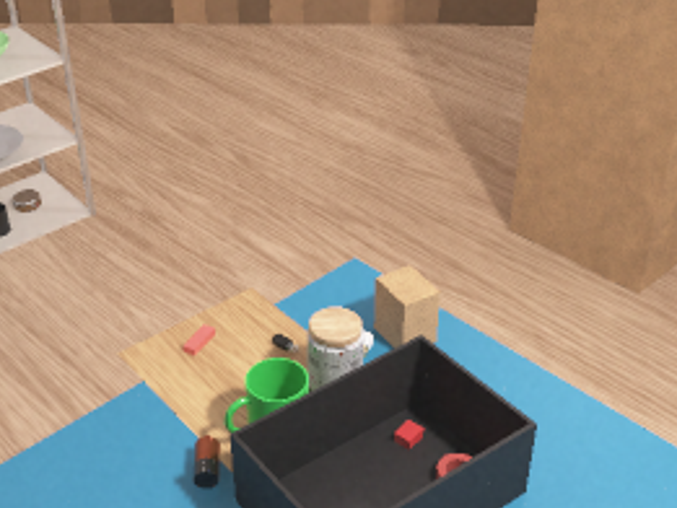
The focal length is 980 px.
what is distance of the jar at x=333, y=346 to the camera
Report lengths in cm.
132 cm
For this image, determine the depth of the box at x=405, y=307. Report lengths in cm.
140 cm
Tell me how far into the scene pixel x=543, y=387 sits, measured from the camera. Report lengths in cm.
140 cm
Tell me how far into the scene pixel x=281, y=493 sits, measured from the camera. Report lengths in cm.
110 cm
